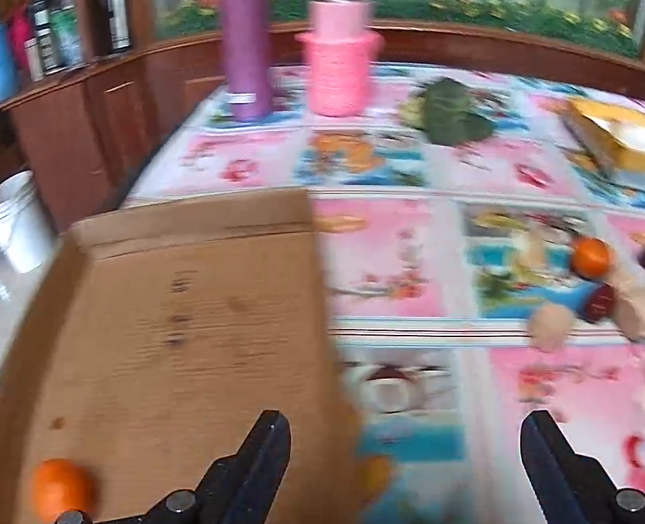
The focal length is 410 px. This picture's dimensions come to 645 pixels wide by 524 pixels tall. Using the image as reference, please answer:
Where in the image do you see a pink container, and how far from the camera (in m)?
[339, 56], 0.438 m

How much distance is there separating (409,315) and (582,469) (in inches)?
7.40

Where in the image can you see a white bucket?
[15,221]

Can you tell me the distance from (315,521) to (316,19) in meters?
0.478

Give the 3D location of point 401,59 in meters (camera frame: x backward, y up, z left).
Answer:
(-1.211, 0.662, -0.226)

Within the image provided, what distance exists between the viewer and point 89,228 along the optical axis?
304 millimetres

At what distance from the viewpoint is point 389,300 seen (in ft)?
0.867

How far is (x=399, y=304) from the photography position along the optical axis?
261 millimetres

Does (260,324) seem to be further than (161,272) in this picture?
No

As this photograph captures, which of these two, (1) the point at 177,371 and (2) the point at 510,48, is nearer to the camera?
(1) the point at 177,371

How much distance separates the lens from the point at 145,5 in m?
1.164

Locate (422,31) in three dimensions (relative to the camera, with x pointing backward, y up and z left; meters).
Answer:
(-1.137, 0.736, -0.277)

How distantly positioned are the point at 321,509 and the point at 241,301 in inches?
5.67

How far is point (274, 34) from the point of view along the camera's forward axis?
1.189 m

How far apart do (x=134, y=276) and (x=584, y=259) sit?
0.337m

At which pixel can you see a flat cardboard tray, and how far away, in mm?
(187,339), 247 mm

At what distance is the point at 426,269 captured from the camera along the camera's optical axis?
0.283 m

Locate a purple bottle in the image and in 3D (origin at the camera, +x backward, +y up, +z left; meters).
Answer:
(245, 36), at (-0.439, 0.268, 0.103)

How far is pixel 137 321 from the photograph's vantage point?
0.864 feet

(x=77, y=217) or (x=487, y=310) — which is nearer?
(x=487, y=310)

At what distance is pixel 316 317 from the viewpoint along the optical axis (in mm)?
254
